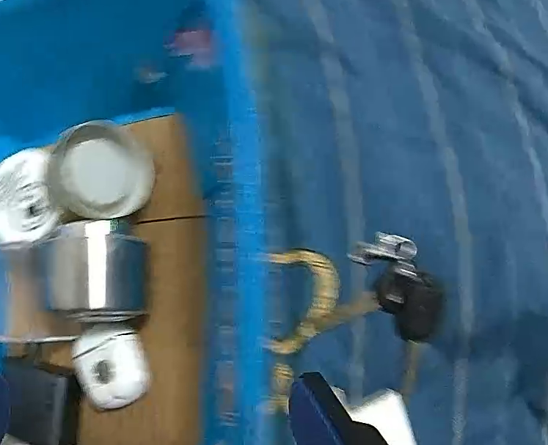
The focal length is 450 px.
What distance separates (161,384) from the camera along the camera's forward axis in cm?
27.6

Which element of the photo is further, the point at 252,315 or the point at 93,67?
the point at 93,67

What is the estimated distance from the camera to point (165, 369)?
0.911 ft

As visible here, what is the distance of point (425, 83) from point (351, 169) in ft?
0.289

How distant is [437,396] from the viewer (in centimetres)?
25.6

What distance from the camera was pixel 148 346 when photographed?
11.12 inches

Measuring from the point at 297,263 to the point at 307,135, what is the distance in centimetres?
8.6

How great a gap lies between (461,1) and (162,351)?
1.148ft

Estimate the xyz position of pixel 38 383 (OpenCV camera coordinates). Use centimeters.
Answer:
(-15.4, 10.9, 25.9)

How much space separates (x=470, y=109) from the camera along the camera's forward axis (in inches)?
11.55

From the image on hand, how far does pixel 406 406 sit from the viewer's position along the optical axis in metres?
0.256

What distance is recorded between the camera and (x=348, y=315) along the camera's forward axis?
27.3cm

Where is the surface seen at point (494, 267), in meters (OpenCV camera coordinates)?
(0.146, 0.025, 0.268)

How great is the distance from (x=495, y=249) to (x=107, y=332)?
26.1 centimetres

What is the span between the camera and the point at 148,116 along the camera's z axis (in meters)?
0.313

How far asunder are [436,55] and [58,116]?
0.289 m

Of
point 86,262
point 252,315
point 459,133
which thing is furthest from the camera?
point 459,133

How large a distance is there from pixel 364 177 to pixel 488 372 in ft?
0.488

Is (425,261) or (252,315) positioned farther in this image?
(425,261)

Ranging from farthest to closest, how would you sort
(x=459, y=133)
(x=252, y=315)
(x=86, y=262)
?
(x=459, y=133) > (x=86, y=262) > (x=252, y=315)

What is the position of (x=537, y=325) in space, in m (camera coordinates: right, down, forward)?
(0.178, 0.060, 0.256)

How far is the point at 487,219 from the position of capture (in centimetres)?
27.5
